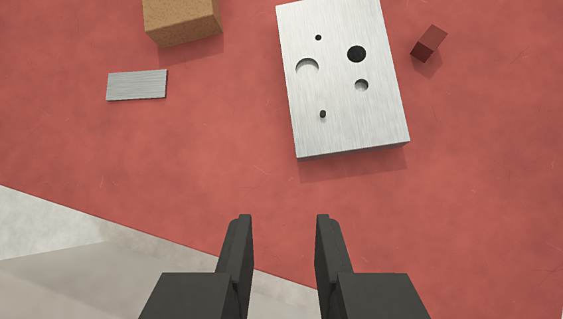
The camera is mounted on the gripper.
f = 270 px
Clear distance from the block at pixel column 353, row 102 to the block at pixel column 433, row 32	1.1 inches
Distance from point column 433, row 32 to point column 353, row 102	4.2 inches
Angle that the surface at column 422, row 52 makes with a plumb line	0 degrees
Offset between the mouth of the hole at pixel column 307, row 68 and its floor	0.2 inches
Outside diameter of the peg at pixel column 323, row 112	0.2 inches
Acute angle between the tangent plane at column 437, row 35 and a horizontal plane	0 degrees
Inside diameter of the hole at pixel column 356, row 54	0.7 inches
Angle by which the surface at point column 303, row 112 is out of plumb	90 degrees
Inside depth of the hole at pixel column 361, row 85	0.3 inches
